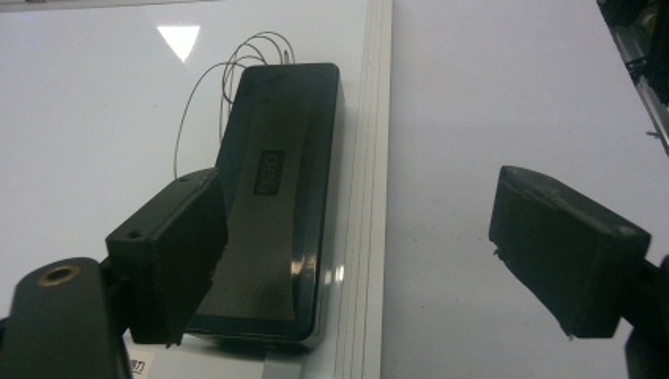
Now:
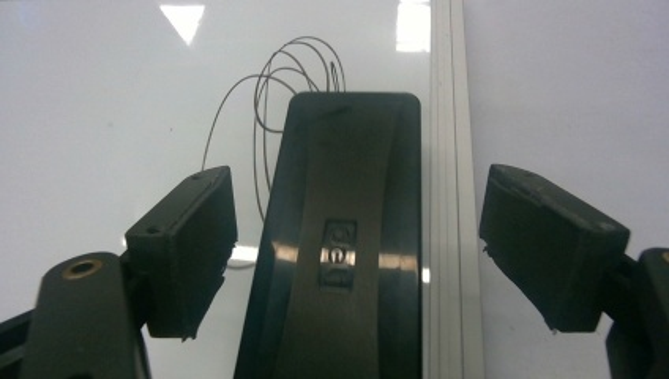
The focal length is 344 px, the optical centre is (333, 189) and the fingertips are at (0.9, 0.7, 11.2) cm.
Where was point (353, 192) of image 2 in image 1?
[283, 132]
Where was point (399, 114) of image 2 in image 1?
[323, 77]
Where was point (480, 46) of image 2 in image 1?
[406, 35]
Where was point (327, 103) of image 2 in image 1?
[270, 72]
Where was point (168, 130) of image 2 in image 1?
[152, 107]
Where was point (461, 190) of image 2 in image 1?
[377, 153]
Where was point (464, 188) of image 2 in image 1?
[380, 153]
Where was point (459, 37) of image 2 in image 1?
[388, 26]
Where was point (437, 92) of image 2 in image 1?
[366, 69]
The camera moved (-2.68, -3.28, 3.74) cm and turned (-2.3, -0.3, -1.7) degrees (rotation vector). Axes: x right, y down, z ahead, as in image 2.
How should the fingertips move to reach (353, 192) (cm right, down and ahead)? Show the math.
In image 1: (283, 132)
Lens distortion: small
Corrected for the turn = (283, 132) rotated by (2.3, 0.3, 1.7) degrees = (286, 116)
Shift in y = 116 - 192 = -76 px
Pixels from centre = 116 - 189 = -73 px
Depth = (focal length * move down - pixels from centre * move ahead) / shift = (344 * (-3.28) - (-73) * 3.74) / (-76) = (-1128.32 - (-273.02)) / (-76) = -855.3 / (-76) = 11.3 cm
Right of the camera = (x - centre x) * depth / focal length = (353 - 333) * 11.3 / 344 = 0.7 cm
Down from the camera = (y - centre y) * depth / focal length = (192 - 189) * 11.3 / 344 = 0.1 cm
From the fingertips = (right, down, depth) - fingertips = (0.7, 0.1, 11.3) - (0.9, 0.7, 11.2) = (-0.2, -0.6, 0.1) cm
Between the fingers? yes
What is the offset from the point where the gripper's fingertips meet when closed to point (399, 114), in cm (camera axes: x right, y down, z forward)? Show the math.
In image 1: (323, 77)
Lens distortion: small
Corrected for the turn = (323, 77) rotated by (2.3, 0.3, 1.7) degrees = (328, 61)
Shift in x = 328 - 399 = -71 px
Pixels from centre = 328 - 333 = -5 px
Depth = (focal length * move right - pixels from centre * move ahead) / shift = (344 * (-2.68) - (-5) * 3.74) / (-71) = (-921.92 - (-18.7)) / (-71) = -903.22 / (-71) = 12.7 cm
Right of the camera = (x - centre x) * depth / focal length = (399 - 333) * 12.7 / 344 = 2.4 cm
Down from the camera = (y - centre y) * depth / focal length = (114 - 189) * 12.7 / 344 = -2.8 cm
From the fingertips = (right, down, depth) - fingertips = (2.4, -2.8, 12.7) - (0.9, 0.7, 11.2) = (1.5, -3.5, 1.5) cm
Between the fingers? no
